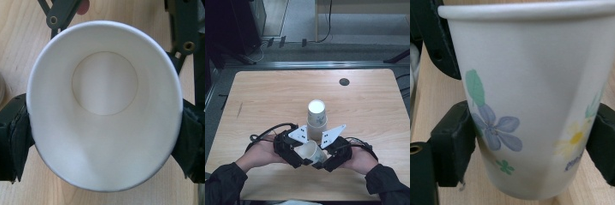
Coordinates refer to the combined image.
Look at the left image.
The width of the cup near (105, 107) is 6.7 centimetres.
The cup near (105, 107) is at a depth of 14.2 centimetres.
